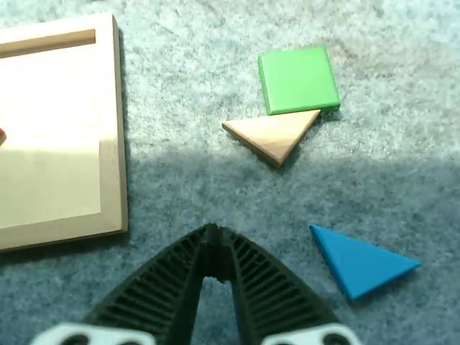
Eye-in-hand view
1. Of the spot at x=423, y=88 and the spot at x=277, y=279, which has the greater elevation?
It's the spot at x=277, y=279.
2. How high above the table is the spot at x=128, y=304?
Its height is 6.0 centimeters.
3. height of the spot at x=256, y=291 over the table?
It's 5.4 centimeters up.
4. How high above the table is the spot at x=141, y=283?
It's 5.4 centimeters up.
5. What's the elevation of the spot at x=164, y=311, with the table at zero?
It's 6.2 centimeters up.
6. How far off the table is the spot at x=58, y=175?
Its height is 0.0 centimeters.
